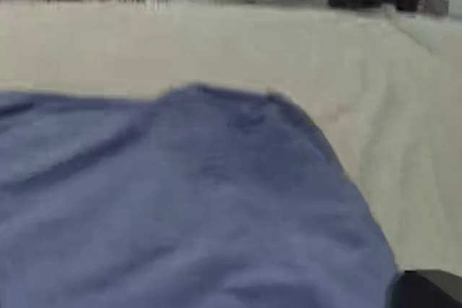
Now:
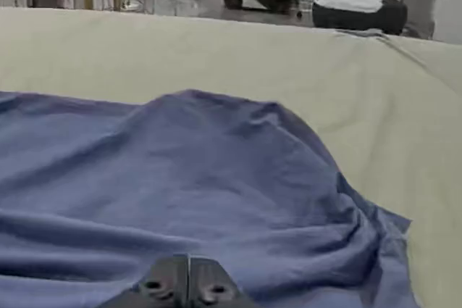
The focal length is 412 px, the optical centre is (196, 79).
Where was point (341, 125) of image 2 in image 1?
[341, 114]
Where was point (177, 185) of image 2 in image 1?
[182, 179]
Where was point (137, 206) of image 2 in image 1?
[145, 201]
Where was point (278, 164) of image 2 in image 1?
[278, 156]
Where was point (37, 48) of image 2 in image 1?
[50, 44]
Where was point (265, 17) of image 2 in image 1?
out of view
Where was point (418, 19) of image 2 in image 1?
out of view
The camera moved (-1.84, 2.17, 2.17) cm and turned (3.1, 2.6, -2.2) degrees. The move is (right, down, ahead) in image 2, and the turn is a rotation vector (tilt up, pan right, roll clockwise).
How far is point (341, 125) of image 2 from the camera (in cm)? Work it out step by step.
In image 1: (341, 114)
Lens distortion: too large to triangulate
Depth ≈ 52.7 cm
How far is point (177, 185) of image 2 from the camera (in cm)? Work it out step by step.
In image 1: (182, 179)
Lens distortion: small
Without the rotation = (182, 179) rotated by (-3.1, -2.6, 2.2) degrees = (159, 202)
Shift in x = 159 - 177 = -18 px
Pixels from centre = 159 - 196 = -37 px
Depth = (focal length · move right - pixels from centre · move ahead) / shift = (412 · (-1.84) - (-37) · 2.17) / (-18) = (-758.08 - (-80.29)) / (-18) = -677.79 / (-18) = 37.7 cm
